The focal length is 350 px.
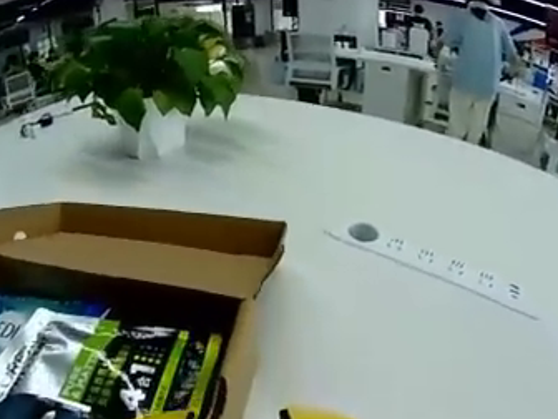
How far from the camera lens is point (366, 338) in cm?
29.6

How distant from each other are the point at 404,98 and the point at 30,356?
3084mm

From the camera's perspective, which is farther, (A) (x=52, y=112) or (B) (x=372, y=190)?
(A) (x=52, y=112)

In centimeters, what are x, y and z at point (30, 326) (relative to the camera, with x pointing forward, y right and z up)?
(21.1, -19.2, -8.6)

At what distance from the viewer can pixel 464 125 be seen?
7.631ft

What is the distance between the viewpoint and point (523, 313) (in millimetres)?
317

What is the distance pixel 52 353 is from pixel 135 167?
0.49 m

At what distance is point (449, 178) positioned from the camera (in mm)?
605

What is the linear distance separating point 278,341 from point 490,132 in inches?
108.52

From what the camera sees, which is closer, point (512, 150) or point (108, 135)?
point (108, 135)

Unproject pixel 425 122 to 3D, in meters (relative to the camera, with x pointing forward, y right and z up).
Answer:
(2.985, 1.364, 0.833)

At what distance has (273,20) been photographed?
548.2 centimetres

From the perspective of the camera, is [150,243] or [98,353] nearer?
[98,353]

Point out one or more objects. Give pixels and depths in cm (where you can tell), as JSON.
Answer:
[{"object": "pouch", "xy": [110, 364], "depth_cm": 18.8}, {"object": "box", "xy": [118, 245]}, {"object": "socket strip", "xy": [442, 270], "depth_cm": 38.2}]

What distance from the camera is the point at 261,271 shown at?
0.29 m

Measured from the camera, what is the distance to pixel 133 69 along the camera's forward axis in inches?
20.72

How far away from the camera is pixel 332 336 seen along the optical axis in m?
0.30

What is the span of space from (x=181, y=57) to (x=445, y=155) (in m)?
0.57
